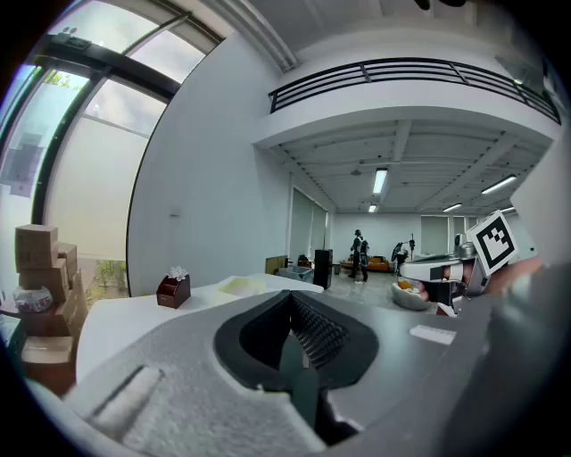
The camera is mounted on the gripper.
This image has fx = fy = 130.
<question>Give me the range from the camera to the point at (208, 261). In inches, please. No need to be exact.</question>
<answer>Looks like 50 inches.</answer>
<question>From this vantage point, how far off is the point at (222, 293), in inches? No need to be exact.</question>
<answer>23 inches or so.</answer>
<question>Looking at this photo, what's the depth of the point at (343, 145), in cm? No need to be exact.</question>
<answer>The depth is 192 centimeters.</answer>
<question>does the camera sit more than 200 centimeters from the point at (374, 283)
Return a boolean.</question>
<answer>True</answer>
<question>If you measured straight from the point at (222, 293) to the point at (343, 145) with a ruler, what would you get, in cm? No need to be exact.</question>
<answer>Just about 245 centimeters.</answer>
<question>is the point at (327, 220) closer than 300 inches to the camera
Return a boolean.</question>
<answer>True</answer>
